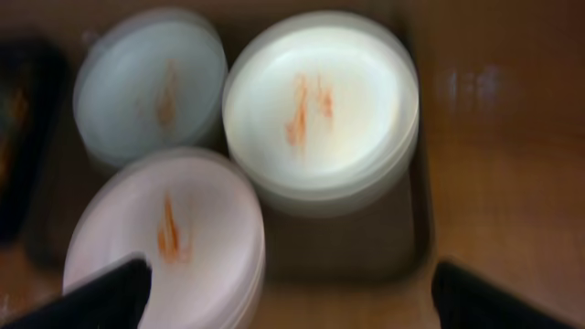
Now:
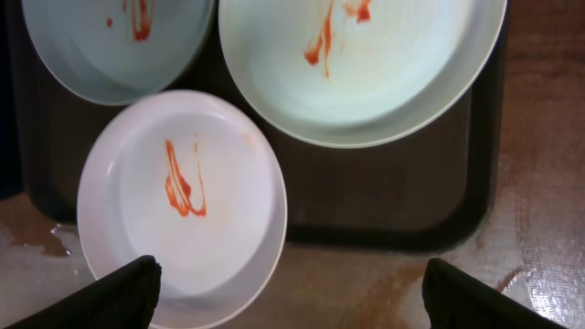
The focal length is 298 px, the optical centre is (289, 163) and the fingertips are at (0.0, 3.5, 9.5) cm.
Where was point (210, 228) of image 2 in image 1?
[192, 275]
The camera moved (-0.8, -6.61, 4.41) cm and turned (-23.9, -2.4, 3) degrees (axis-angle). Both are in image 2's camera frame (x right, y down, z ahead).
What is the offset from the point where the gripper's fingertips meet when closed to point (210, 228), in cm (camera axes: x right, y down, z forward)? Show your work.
Match in image 1: (192, 275)
Lens distortion: small
Corrected for the turn = (192, 275) rotated by (23.9, 2.4, -3) degrees = (214, 149)
Shift in y = 149 - 228 = -79 px
Pixels from centre = 149 - 163 = -14 px
Depth = (focal length × move down - pixels from centre × move ahead) / shift = (298 × (-6.61) - (-14) × 4.41) / (-79) = (-1969.78 - (-61.74)) / (-79) = -1908.04 / (-79) = 24.2 cm
Right of the camera = (x - centre x) × depth / focal length = (210 - 289) × 24.2 / 298 = -6.4 cm
Down from the camera = (y - centre y) × depth / focal length = (228 - 163) × 24.2 / 298 = 5.3 cm
Offset = (right, down, depth) - fingertips = (-6.4, 5.3, 24.2) - (0.0, 3.5, 9.5) = (-6.4, 1.8, 14.7) cm
Between the fingers? no
